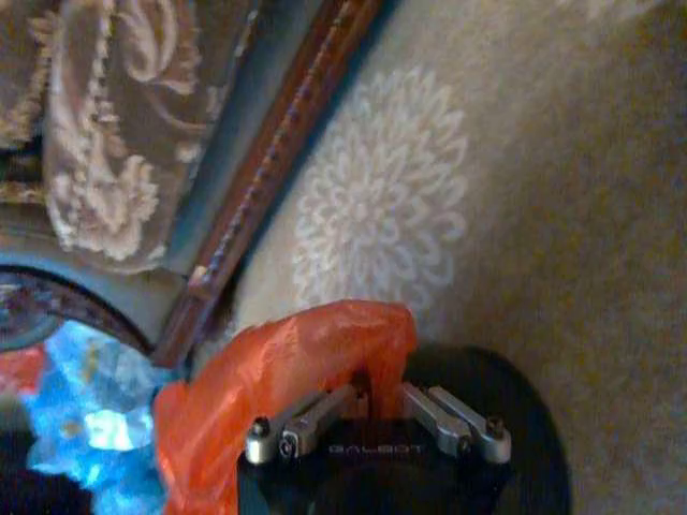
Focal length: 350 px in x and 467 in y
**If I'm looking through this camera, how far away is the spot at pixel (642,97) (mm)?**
368 millimeters

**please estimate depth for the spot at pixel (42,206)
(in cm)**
67.6 centimeters

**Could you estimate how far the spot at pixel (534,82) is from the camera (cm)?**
45.9 centimeters

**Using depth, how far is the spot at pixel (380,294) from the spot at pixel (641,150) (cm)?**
36.6 centimeters

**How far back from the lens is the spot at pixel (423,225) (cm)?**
55.4 centimeters

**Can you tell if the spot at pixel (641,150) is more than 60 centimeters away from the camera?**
no

